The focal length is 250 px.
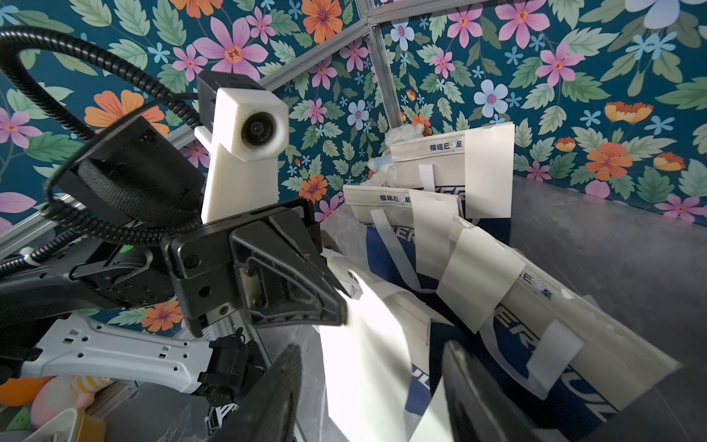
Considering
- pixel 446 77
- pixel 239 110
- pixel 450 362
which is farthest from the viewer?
pixel 446 77

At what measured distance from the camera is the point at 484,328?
12.42 inches

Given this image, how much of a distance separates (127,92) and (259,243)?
0.583 metres

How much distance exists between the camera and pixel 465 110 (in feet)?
2.209

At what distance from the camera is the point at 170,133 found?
54.0cm

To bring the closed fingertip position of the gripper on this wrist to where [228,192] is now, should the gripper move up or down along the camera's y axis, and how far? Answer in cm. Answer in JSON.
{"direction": "up", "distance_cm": 6.4}

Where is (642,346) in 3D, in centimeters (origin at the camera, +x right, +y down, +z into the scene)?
(19.6, 8.7, 17.5)

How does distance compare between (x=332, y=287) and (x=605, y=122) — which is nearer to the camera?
(x=332, y=287)

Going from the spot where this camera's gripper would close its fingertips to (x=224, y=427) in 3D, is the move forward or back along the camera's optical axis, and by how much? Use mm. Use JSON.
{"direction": "back", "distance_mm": 29}

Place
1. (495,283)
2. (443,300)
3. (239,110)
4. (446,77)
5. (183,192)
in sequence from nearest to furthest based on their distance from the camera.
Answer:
1. (239,110)
2. (183,192)
3. (495,283)
4. (443,300)
5. (446,77)

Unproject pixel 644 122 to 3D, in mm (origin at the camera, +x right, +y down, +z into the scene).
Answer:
(488, -151, 430)

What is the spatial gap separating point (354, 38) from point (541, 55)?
461 mm

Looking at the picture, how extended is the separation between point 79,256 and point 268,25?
1.917 feet

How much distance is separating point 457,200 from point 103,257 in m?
0.359

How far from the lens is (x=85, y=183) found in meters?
0.159

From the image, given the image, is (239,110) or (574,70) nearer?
(239,110)

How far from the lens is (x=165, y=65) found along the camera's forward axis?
0.505m

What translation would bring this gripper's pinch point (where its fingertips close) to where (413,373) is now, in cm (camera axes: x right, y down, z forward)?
(5.8, 12.6, 20.1)

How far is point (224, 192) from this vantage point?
152 millimetres

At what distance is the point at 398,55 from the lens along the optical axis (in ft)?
2.385

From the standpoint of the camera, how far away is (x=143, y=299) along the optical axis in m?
0.215

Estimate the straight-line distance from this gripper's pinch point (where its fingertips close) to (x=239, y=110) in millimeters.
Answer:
121

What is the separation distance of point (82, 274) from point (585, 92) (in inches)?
29.35

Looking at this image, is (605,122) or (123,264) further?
(605,122)

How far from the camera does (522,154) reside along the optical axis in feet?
2.070

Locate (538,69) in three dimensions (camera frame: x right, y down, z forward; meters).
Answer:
(0.347, -0.274, 0.498)

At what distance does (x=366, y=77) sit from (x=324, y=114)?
0.595 ft
